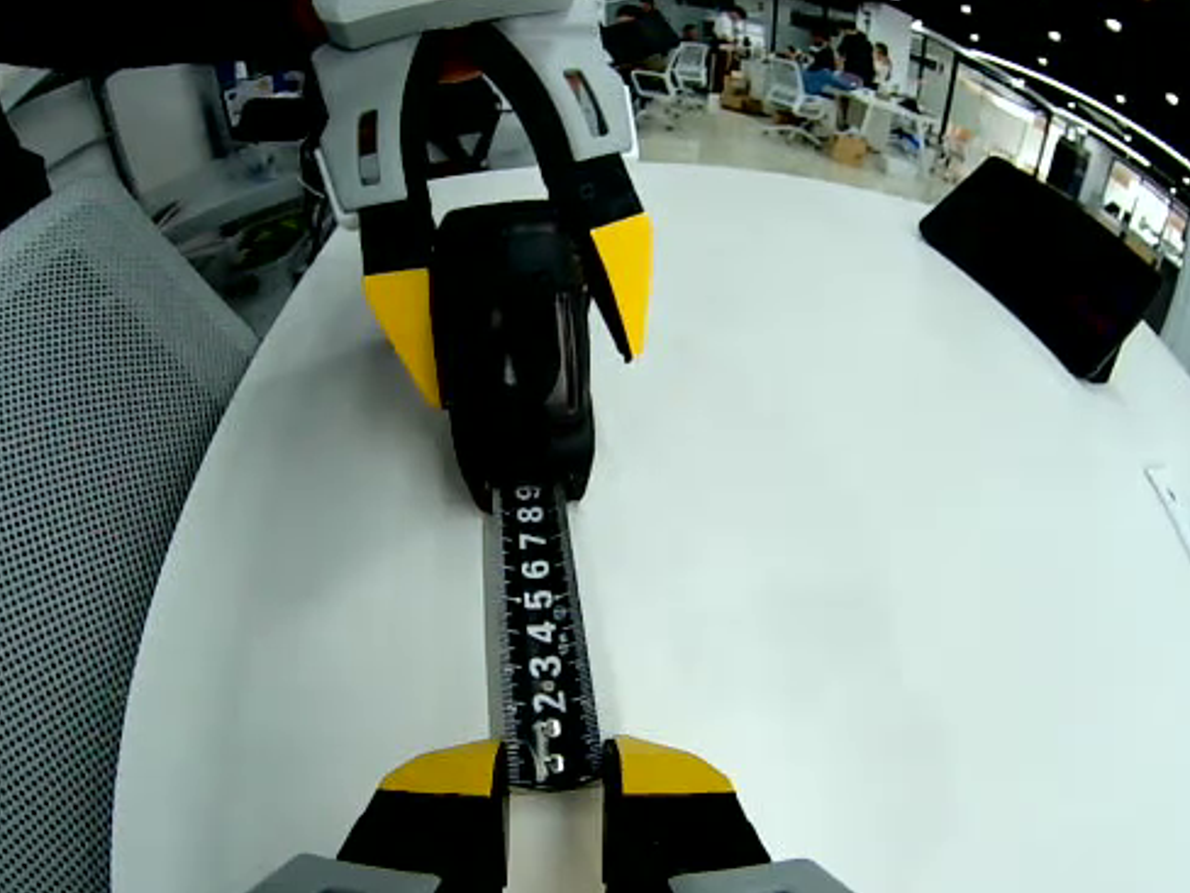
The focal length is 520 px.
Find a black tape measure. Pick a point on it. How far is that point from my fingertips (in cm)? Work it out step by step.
Where the fingertips would meet: at (571, 721), depth: about 12.5 cm
Black tape measure: at (542, 652), depth: about 12.9 cm
Ahead = object depth - fingertip depth = 12.9 - 12.5 = 0.4 cm
Right of the fingertips: about -0.7 cm
Down from the fingertips: about -1.8 cm
Straight-line distance = sqrt(ahead^2 + right^2 + down^2) = sqrt(0.4^2 + (-0.7)^2 + (-1.8)^2) = 2.0 cm
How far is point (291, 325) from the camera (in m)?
0.259
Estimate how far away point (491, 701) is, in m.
0.134
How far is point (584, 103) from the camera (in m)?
0.130
